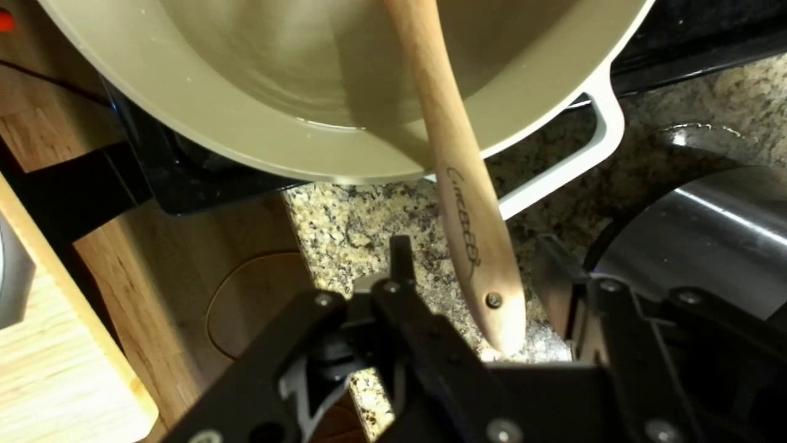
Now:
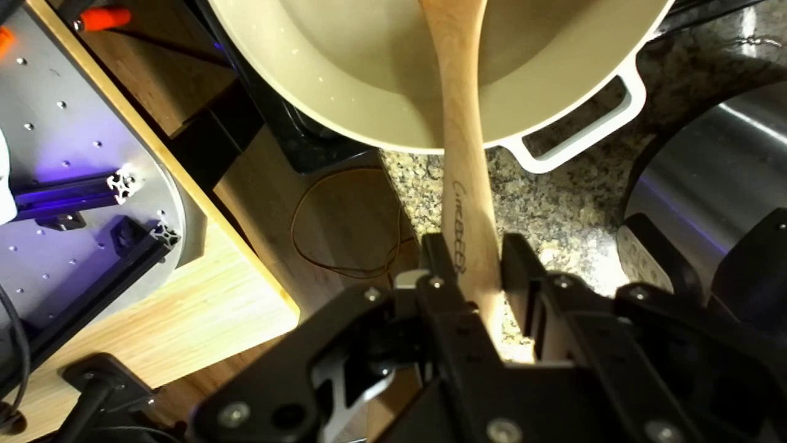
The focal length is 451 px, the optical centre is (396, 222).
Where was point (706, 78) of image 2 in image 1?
[664, 160]
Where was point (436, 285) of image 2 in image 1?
on the gripper
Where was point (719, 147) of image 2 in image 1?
[689, 231]
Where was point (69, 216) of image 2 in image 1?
out of view
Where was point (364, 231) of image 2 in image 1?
hidden
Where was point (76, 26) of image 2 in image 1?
out of view
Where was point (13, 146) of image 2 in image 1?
out of view
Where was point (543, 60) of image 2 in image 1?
[488, 84]
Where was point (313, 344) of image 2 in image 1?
on the gripper
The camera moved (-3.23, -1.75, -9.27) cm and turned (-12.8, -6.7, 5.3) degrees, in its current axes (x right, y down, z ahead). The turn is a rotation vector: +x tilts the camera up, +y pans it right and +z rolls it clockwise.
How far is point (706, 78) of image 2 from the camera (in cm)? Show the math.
Match in image 1: (664, 160)
Lens distortion: small
With the camera's turn undone = (664, 160) rotated by (12.8, 6.7, -5.3) degrees = (750, 10)
Shift in y = 10 - 78 = -68 px
Pixels from centre = 10 - 222 = -212 px
Depth = (focal length * move down - pixels from centre * move ahead) / shift = (451 * (-1.75) - (-212) * (-9.27)) / (-68) = (-789.25 - 1965.24) / (-68) = -2754.49 / (-68) = 40.5 cm
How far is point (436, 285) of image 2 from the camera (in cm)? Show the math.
Match in image 1: it moves with the camera, so can't triangulate
Estimated depth: about 12.6 cm
